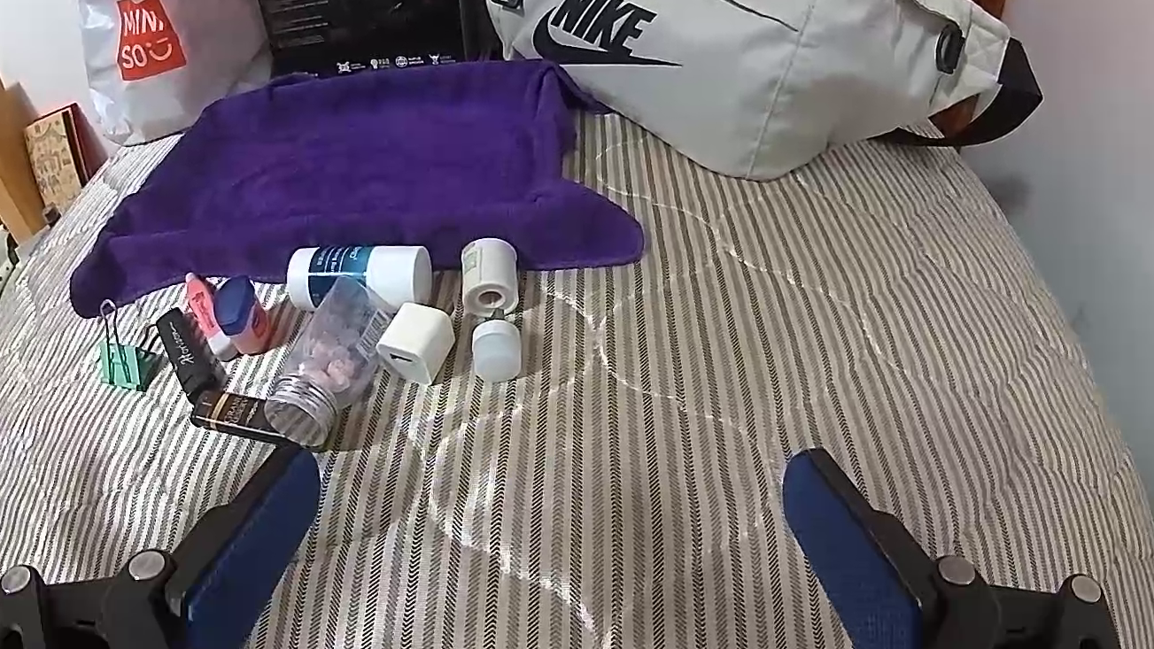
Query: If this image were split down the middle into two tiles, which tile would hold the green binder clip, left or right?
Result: left
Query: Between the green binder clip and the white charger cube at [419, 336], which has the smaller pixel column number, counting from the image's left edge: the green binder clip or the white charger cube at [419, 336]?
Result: the green binder clip
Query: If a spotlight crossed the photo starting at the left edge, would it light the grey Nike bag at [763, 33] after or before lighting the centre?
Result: after
